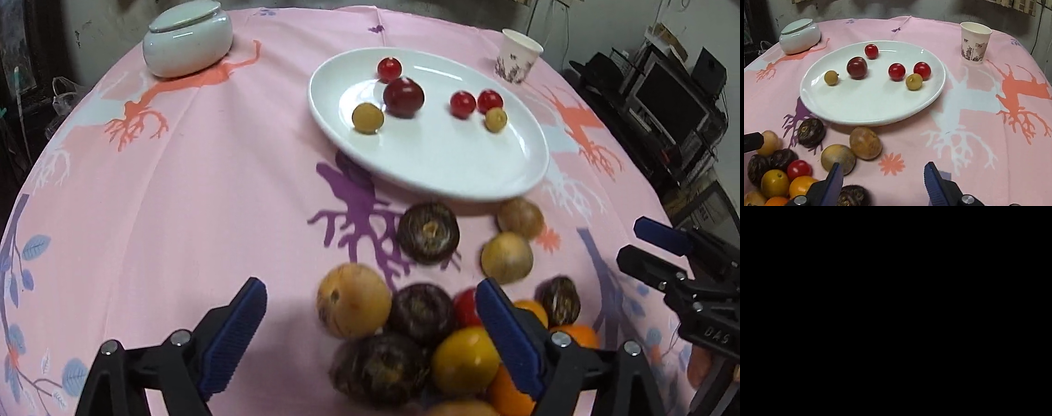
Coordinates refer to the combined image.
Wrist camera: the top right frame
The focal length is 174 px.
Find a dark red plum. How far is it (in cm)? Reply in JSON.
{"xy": [857, 67], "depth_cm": 29.8}
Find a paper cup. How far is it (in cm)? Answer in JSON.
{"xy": [974, 43], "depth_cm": 29.9}
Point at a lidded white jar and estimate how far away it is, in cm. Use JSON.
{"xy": [799, 35], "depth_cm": 42.2}
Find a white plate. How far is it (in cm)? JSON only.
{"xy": [873, 112], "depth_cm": 25.9}
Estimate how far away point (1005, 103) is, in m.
0.244
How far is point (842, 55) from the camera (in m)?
0.362
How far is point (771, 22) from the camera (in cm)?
113.9
